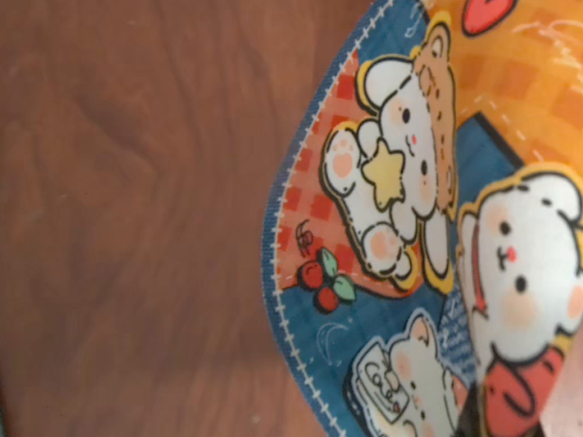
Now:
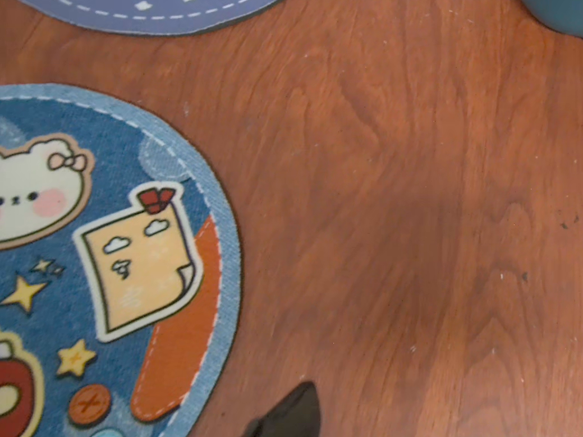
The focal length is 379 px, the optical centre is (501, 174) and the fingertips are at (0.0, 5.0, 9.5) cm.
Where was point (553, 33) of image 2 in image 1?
out of view
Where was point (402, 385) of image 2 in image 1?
out of view
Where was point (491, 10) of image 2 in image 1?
out of view
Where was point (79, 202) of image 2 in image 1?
out of view
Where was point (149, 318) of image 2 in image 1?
out of view
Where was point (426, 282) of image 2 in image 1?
[256, 337]
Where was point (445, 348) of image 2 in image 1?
[296, 408]
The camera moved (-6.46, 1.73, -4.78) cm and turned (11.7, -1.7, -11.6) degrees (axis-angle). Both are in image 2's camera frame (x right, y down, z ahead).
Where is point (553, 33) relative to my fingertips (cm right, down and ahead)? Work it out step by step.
Match in image 1: out of view, so can't triangulate
Depth by eye ~ 23.6 cm
Right of the camera ~ 3.3 cm
Down from the camera ~ -8.3 cm
From the fingertips = (right, down, depth) - fingertips = (3.3, -8.3, 23.6) - (0.0, 5.0, 9.5) = (3.3, -13.3, 14.1) cm
Between the fingers? no
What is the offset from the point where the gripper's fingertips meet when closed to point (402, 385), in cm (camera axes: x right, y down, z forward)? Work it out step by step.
Match in image 1: out of view, so can't triangulate
Depth by eye ~ 16.7 cm
Right of the camera ~ -4.4 cm
Down from the camera ~ 8.7 cm
From the fingertips = (right, down, depth) - fingertips = (-4.4, 8.7, 16.7) - (0.0, 5.0, 9.5) = (-4.4, 3.7, 7.2) cm
Between the fingers? no
